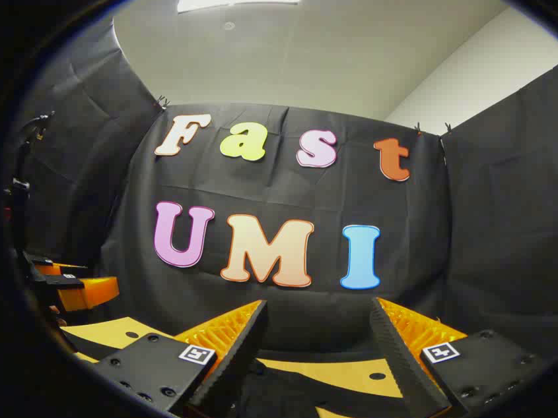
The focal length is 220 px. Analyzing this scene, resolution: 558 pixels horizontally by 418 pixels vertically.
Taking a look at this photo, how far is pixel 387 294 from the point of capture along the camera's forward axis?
0.725m

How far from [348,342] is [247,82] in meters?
2.858

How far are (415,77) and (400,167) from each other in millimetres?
2025

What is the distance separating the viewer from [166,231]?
0.841 m

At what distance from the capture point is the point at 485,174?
25.51 inches

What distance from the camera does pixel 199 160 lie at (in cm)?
97.6

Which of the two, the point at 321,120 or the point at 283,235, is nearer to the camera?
the point at 283,235

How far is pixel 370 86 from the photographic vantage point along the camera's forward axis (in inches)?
85.26

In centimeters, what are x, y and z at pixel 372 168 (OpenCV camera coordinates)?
(44.0, -22.8, 95.6)

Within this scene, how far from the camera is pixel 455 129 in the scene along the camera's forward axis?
2.995 ft

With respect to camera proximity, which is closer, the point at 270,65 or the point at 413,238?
the point at 413,238

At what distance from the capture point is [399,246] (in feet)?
2.594

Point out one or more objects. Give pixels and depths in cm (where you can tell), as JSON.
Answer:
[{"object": "yellow table", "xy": [354, 374], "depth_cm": 47.0}, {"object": "white ceiling", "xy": [307, 55]}, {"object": "white wall", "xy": [479, 74]}]

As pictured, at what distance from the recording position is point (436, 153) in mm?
987

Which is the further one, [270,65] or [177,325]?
[270,65]

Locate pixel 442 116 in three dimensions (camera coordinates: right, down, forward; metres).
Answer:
(1.338, -0.951, 1.324)

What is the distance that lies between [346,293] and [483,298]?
579 mm

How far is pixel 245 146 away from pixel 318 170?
37.4 cm
